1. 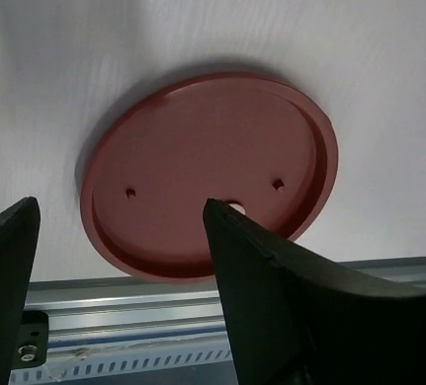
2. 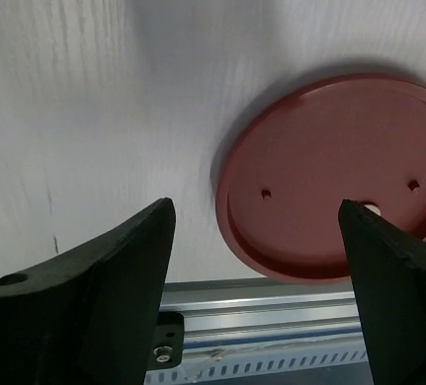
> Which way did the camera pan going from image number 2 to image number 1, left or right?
Right.
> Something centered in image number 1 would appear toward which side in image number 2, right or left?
Right.
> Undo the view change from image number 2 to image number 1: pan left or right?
Left.
